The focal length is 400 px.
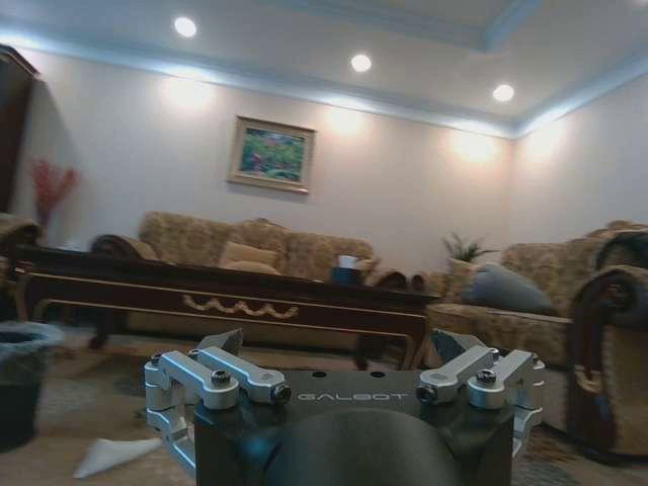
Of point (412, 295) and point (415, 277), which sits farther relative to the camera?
point (415, 277)

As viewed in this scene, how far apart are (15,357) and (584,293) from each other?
177.3cm

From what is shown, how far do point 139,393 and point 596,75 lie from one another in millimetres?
4099

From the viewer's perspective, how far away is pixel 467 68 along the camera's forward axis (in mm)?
3544

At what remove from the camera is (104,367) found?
1844mm

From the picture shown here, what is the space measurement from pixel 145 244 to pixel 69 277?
1.795m

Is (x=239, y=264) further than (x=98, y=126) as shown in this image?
No

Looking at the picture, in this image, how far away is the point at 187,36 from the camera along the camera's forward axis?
11.662ft

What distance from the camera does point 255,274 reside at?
1.603m

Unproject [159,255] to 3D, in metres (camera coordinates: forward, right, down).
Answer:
(3.266, -1.322, 0.060)

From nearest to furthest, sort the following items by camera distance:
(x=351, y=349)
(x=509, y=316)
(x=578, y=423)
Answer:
(x=578, y=423)
(x=509, y=316)
(x=351, y=349)

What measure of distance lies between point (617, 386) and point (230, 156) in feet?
11.195

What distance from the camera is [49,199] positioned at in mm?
3369

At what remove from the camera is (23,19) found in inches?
140.34

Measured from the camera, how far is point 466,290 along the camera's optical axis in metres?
2.478

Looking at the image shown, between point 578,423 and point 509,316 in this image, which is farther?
point 509,316

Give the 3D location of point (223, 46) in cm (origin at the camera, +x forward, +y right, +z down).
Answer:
(363.8, -89.4, -186.9)

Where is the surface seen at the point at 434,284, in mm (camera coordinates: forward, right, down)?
(2757, 793, 247)

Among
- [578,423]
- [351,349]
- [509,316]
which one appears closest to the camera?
[578,423]

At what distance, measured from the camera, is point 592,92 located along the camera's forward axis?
132.99 inches

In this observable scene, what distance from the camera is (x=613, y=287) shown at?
1346mm

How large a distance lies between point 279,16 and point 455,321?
2667mm

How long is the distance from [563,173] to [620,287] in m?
2.735
